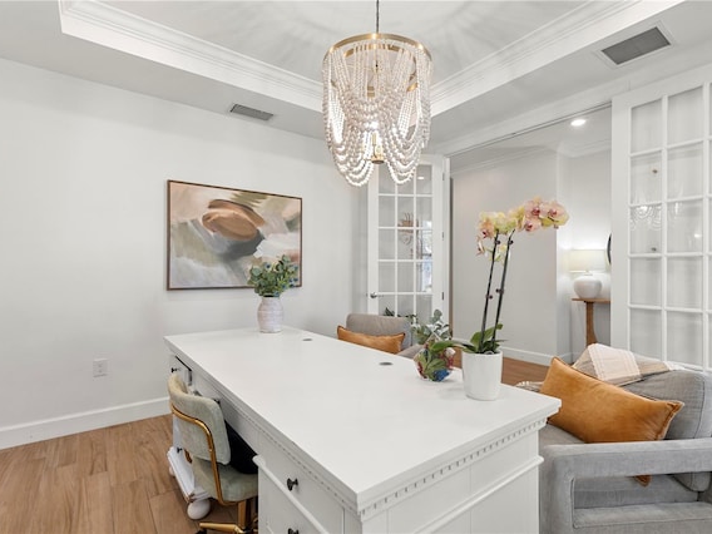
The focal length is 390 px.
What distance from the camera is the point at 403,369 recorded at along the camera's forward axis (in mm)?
1574

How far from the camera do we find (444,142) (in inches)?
157

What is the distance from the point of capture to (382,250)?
153 inches

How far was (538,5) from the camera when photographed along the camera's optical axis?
223 cm

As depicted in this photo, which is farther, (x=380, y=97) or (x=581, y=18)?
(x=581, y=18)

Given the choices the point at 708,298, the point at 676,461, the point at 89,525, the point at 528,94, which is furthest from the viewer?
the point at 528,94

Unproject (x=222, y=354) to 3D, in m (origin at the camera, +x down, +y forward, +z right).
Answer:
(0.40, 1.81, -0.62)

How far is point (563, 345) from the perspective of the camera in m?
4.63

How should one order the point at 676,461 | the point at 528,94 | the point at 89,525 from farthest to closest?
the point at 528,94, the point at 89,525, the point at 676,461

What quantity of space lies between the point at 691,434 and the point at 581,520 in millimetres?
532

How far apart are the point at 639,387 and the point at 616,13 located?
2016 mm

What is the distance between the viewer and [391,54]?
2849mm

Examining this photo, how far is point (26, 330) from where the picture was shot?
2591 mm

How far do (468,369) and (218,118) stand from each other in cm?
307

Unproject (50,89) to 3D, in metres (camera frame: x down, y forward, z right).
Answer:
(-1.20, 2.67, -2.06)

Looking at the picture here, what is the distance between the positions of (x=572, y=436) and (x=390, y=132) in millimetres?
1631

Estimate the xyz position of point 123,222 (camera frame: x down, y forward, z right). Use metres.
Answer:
(-0.33, 2.92, -1.72)

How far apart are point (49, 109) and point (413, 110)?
245 cm

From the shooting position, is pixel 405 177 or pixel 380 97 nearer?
pixel 380 97

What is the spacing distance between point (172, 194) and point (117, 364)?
1.34 meters

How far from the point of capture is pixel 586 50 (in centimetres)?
234

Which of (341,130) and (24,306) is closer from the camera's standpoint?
(341,130)

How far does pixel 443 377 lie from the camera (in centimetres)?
137
